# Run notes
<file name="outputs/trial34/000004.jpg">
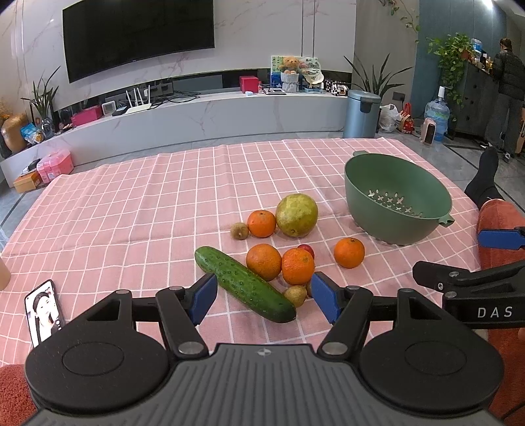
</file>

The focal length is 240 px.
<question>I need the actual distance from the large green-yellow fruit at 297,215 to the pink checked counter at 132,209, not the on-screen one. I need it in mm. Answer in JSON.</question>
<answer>{"answer_mm": 314}</answer>
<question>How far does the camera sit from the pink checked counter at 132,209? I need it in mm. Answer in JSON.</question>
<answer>{"answer_mm": 425}</answer>
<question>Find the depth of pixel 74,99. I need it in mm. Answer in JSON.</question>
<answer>{"answer_mm": 1431}</answer>
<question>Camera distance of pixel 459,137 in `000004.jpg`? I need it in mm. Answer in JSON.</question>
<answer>{"answer_mm": 2126}</answer>
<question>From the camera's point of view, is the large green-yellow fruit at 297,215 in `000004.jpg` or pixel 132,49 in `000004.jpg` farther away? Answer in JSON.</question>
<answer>{"answer": "pixel 132,49 in `000004.jpg`"}</answer>
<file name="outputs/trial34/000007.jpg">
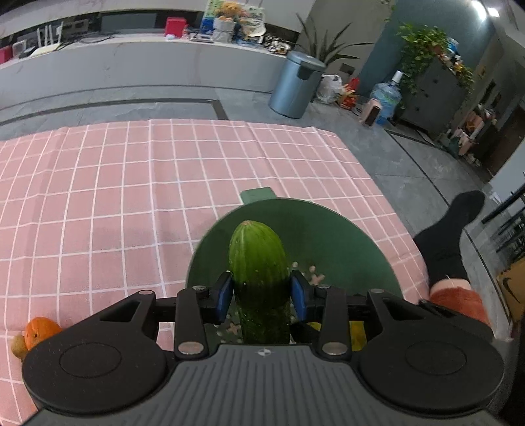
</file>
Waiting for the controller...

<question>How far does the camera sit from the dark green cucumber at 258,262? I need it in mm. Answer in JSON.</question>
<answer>{"answer_mm": 126}</answer>
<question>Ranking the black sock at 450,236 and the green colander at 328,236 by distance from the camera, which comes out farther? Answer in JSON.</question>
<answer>{"answer": "black sock"}</answer>
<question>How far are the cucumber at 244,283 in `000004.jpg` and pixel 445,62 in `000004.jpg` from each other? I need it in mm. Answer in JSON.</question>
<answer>{"answer_mm": 2876}</answer>
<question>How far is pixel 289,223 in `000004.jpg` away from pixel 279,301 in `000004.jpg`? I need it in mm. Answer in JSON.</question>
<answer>{"answer_mm": 123}</answer>
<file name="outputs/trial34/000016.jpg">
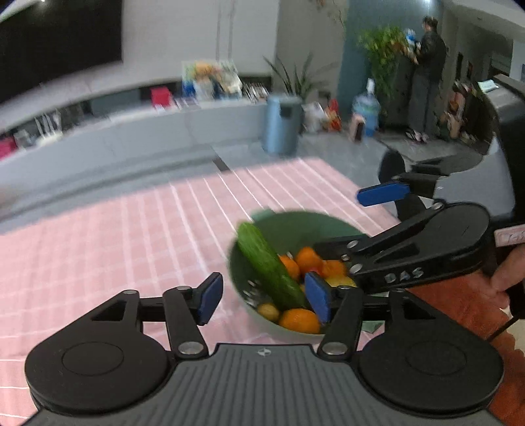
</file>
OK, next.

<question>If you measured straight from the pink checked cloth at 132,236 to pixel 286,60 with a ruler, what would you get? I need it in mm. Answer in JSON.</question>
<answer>{"answer_mm": 1986}</answer>
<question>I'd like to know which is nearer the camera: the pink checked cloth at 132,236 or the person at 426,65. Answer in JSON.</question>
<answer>{"answer": "pink checked cloth"}</answer>
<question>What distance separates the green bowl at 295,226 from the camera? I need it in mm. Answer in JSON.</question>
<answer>{"answer_mm": 357}</answer>
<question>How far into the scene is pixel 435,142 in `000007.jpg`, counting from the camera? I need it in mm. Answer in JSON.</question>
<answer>{"answer_mm": 2603}</answer>
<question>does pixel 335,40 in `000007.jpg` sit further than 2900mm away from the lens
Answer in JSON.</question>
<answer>{"answer": false}</answer>
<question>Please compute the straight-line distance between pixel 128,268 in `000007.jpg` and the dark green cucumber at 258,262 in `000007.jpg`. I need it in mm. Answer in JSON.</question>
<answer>{"answer_mm": 162}</answer>
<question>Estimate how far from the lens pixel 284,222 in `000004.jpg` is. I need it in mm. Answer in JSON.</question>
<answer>{"answer_mm": 342}</answer>
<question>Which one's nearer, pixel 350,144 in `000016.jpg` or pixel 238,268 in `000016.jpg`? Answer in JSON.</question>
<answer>{"answer": "pixel 238,268 in `000016.jpg`"}</answer>
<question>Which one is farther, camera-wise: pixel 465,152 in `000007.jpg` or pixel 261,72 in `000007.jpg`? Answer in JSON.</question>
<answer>{"answer": "pixel 465,152 in `000007.jpg`"}</answer>
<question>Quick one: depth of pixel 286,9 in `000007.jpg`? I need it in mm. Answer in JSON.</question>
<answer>{"answer_mm": 1257}</answer>
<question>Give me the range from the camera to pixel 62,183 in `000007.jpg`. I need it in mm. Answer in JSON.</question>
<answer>{"answer_mm": 241}</answer>
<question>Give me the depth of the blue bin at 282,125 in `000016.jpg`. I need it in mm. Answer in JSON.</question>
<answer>{"answer_mm": 1481}</answer>
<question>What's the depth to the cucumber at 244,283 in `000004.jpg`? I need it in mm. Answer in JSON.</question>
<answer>{"answer_mm": 266}</answer>
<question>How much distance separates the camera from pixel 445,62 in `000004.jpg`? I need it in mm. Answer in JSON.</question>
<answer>{"answer_mm": 1604}</answer>
